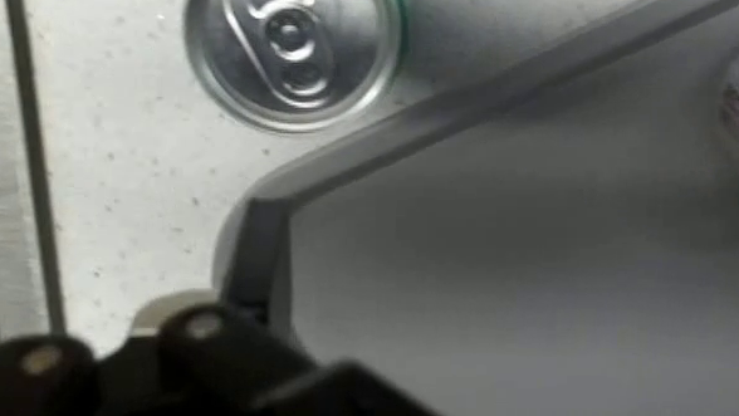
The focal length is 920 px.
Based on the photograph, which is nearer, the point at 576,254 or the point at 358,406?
the point at 358,406

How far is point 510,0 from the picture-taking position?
0.32 meters

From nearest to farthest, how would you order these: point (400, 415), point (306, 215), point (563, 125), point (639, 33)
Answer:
point (400, 415)
point (639, 33)
point (563, 125)
point (306, 215)

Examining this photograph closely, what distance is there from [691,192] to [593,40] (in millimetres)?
71

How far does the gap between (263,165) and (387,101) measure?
0.05 meters

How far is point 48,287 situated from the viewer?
1.237ft

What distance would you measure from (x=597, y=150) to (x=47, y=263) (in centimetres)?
22.1

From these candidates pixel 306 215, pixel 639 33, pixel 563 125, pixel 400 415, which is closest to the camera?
pixel 400 415

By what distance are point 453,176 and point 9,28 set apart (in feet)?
0.57

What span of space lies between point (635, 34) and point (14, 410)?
10.27 inches

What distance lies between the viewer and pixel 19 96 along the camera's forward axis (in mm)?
344

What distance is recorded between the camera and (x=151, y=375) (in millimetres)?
116

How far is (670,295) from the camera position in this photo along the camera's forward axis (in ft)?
1.17

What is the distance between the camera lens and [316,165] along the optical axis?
1.077ft

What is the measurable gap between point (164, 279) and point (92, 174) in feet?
0.17

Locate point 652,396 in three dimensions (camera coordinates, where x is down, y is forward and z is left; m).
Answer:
(0.075, 0.376, -0.113)

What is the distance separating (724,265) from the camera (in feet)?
1.15

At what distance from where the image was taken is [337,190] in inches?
13.73

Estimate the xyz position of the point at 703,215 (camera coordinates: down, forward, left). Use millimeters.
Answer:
(2, 343, -124)

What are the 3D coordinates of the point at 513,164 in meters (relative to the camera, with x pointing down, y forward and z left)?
(-0.017, 0.340, -0.053)

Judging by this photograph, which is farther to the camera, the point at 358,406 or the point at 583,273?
the point at 583,273

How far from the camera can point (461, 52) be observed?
1.073 ft

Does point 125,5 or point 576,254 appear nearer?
point 125,5
